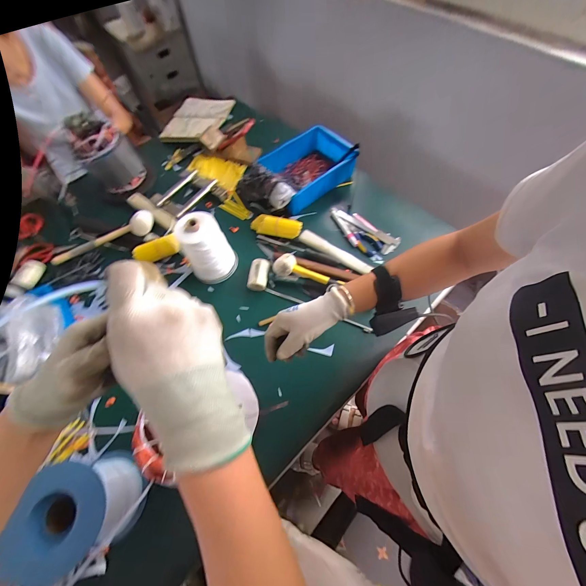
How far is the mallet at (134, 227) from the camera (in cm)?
77.5
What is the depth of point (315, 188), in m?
0.812
